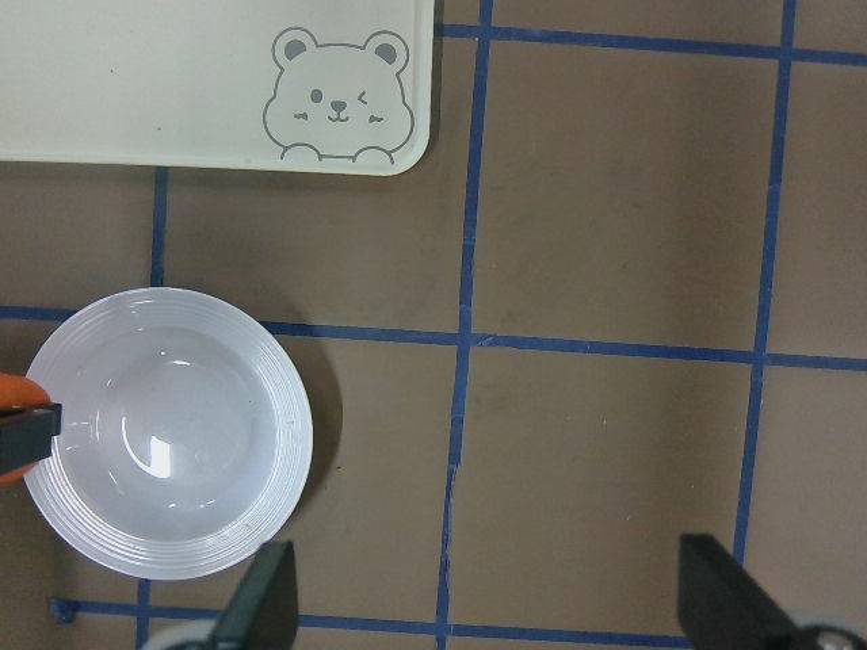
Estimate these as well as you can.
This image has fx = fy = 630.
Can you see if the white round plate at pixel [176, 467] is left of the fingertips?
Yes

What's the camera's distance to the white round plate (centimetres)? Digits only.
50.1

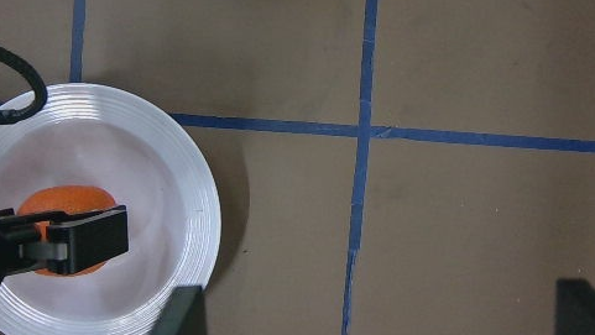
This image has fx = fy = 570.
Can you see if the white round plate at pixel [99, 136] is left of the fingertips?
Yes

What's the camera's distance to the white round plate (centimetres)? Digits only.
46.9

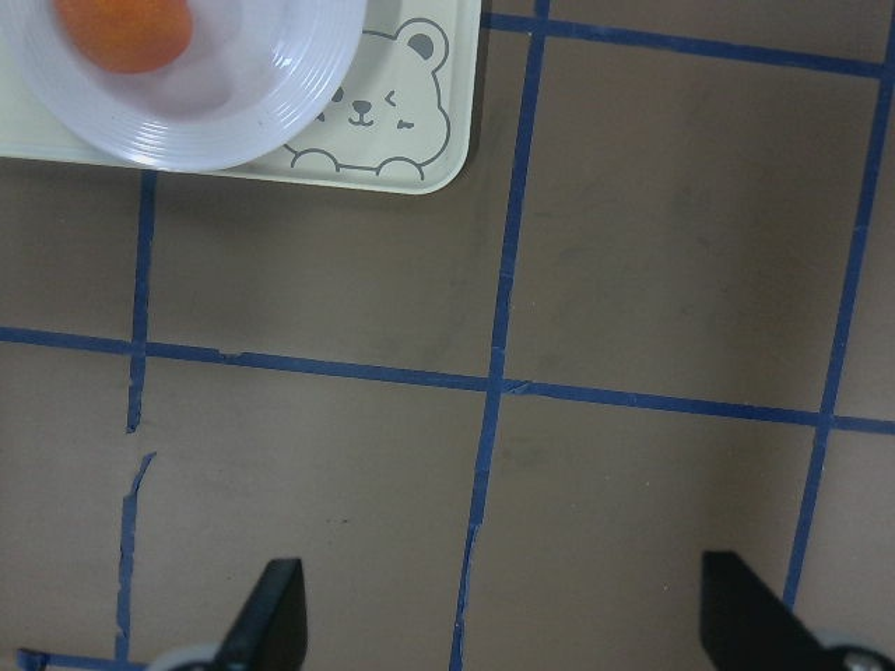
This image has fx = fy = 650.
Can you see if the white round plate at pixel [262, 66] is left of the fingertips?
Yes

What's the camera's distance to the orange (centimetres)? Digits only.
37.7

